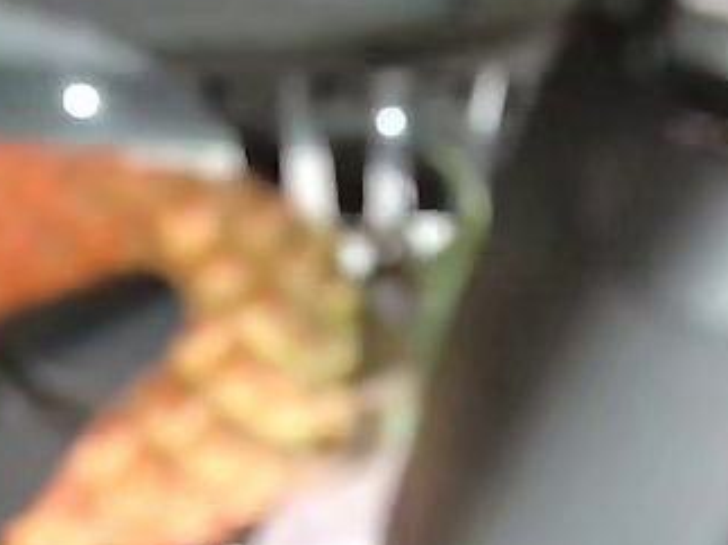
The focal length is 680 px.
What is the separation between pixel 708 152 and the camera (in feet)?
0.16

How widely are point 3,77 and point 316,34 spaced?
20.8cm

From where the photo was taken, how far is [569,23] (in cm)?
6.2

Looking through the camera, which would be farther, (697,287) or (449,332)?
(449,332)

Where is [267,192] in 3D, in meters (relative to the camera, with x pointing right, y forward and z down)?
(-0.022, 0.157, -0.018)

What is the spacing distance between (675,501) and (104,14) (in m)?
0.07

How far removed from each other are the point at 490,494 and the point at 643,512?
0.01 meters

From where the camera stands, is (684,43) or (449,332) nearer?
(684,43)

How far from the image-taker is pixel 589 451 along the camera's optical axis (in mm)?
62

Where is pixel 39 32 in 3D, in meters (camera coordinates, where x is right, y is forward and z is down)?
(-0.104, 0.226, -0.077)

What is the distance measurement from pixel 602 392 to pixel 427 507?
1.27 inches

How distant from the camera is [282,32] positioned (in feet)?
0.22

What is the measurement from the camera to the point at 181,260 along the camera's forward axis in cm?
14.5

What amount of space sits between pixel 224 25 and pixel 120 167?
0.301 ft

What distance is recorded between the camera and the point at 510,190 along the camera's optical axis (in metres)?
0.06

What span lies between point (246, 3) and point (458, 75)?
3.0cm

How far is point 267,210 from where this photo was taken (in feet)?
0.50

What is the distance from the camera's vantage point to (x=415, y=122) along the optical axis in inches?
5.70

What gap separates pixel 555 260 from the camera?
0.194 feet

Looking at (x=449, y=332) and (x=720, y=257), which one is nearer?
(x=720, y=257)

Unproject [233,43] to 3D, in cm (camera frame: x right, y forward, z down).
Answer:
(-1.3, 6.9, -2.3)
